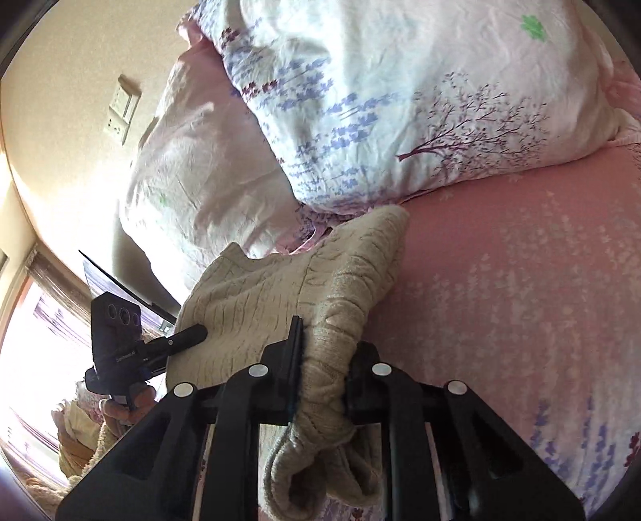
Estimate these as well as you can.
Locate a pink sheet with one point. (x=521, y=301)
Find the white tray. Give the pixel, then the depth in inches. white tray not visible
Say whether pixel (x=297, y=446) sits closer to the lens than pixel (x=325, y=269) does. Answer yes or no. yes
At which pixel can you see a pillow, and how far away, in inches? (x=400, y=100), 6.2 in
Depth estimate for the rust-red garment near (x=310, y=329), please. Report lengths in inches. not visible
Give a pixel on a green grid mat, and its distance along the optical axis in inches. not in this picture
